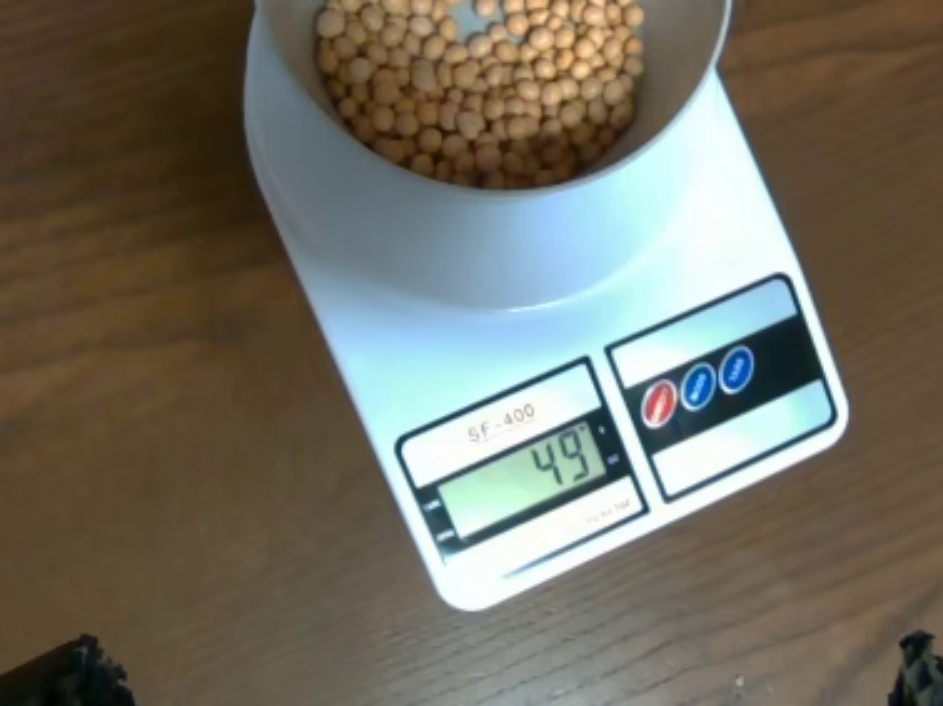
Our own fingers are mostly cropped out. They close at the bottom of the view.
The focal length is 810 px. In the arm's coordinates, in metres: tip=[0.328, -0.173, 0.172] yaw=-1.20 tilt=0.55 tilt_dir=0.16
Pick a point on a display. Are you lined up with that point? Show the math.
Display: pixel (552, 465)
Going straight down, the gripper lands at: (439, 565)
Offset right in the image ≈ 0.035 m
Offset up in the image ≈ 0.032 m
Image right, in the arm's axes = (cos(yaw), sin(yaw)) = (cos(-1.20), sin(-1.20)) = (0.362, -0.932)
Image up, in the arm's axes = (-sin(yaw), cos(yaw)) = (0.932, 0.362)
Move = offset right × image right + offset up × image up = 0.035 × (0.362, -0.932) + 0.032 × (0.932, 0.362) = (0.042, -0.021) m
Target = tip + move = (0.328, -0.173) + (0.042, -0.021) = (0.370, -0.194) m
Distance to move = √(0.042² + (-0.021)²) = 0.047 m
Lined up (within 0.02 m)? 0.047 ≥ 0.02, so no
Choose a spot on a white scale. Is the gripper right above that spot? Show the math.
White scale: pixel (570, 415)
Going straight down, the gripper lands at: (439, 565)
Offset right in the image ≈ 0.040 m
Offset up in the image ≈ 0.048 m
Image right, in the arm's axes = (cos(yaw), sin(yaw)) = (cos(-1.20), sin(-1.20)) = (0.362, -0.932)
Image up, in the arm's axes = (-sin(yaw), cos(yaw)) = (0.932, 0.362)
Move = offset right × image right + offset up × image up = 0.040 × (0.362, -0.932) + 0.048 × (0.932, 0.362) = (0.059, -0.020) m
Target = tip + move = (0.328, -0.173) + (0.059, -0.020) = (0.387, -0.193) m
Distance to move = √(0.059² + (-0.020)²) = 0.062 m
Lined up (within 0.02 m)? 0.062 ≥ 0.02, so no
